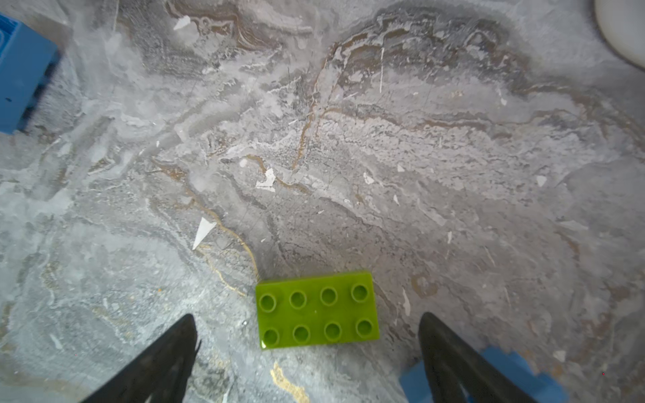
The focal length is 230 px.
Forward distance along the gripper's pointing direction, fingertips to the lime green lego at pixel (x=321, y=309)? I need it in cm.
=> Approximately 2.1 cm.
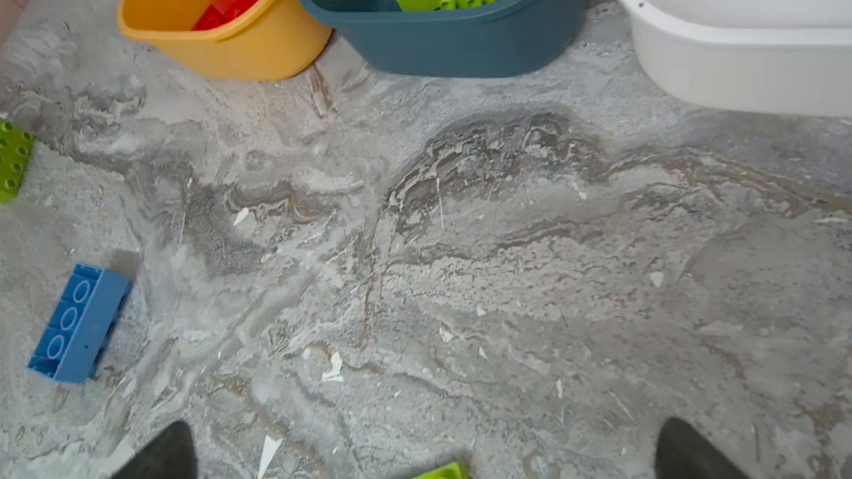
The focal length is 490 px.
Forward distance along the gripper's pointing direction, fingertips to the blue lego at pixel (x=88, y=309)? I need it in cm.
=> Approximately 17.6 cm.
